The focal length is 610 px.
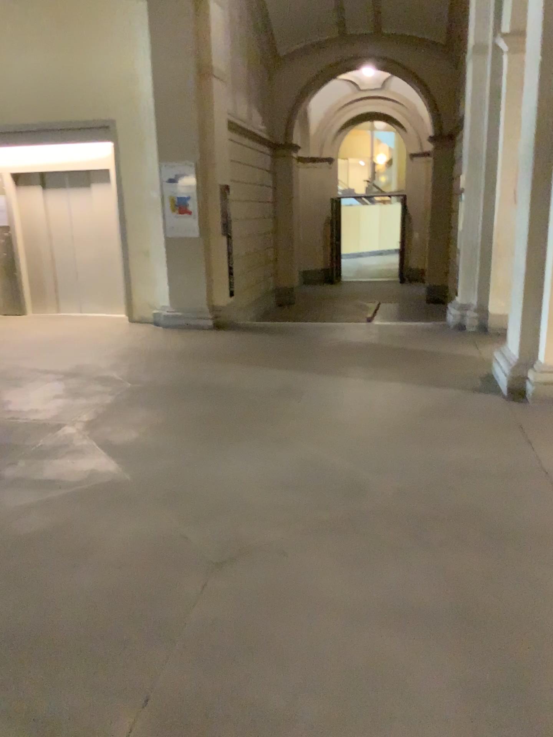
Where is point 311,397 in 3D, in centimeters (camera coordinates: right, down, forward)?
(29, 30, 489)

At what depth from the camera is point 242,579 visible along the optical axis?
2.54 metres

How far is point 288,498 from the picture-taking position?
3.23 metres

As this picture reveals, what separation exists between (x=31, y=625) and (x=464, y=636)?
159cm

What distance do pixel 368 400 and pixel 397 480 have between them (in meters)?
1.45

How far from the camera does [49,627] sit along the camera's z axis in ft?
7.41

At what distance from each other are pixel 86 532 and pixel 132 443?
3.75 ft

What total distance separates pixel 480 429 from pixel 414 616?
211 cm

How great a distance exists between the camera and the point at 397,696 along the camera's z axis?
6.25 ft

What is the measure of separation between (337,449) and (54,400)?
8.05 feet

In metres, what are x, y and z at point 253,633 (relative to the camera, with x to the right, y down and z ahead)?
(-0.08, 0.99, 2.21)

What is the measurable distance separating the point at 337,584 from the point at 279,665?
1.65 feet

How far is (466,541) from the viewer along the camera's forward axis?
2.78 m

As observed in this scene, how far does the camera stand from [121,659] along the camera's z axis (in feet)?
6.89

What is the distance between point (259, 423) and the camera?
4.36m

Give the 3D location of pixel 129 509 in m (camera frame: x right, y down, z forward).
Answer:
(-0.75, 0.77, 3.14)

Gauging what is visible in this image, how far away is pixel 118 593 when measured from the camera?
246cm

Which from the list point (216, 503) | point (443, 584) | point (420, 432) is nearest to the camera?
point (443, 584)

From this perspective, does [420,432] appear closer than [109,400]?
Yes

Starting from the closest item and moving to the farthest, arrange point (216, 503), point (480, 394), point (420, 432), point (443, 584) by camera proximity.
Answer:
point (443, 584) → point (216, 503) → point (420, 432) → point (480, 394)

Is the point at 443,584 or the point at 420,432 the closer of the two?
the point at 443,584

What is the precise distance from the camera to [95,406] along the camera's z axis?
15.7 ft
